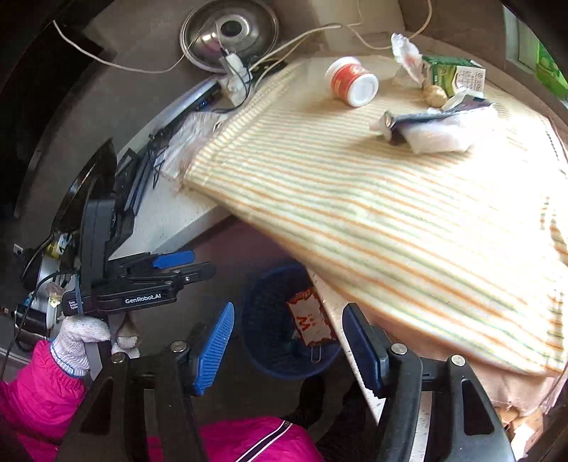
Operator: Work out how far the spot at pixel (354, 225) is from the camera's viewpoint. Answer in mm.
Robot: It's about 175 millimeters away.
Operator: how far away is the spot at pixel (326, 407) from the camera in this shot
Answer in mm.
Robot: Approximately 756 millimeters.
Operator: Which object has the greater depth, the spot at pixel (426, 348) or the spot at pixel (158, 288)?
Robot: The spot at pixel (158, 288) is the more distant one.
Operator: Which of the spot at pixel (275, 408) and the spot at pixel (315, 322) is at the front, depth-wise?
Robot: The spot at pixel (315, 322), it seems.
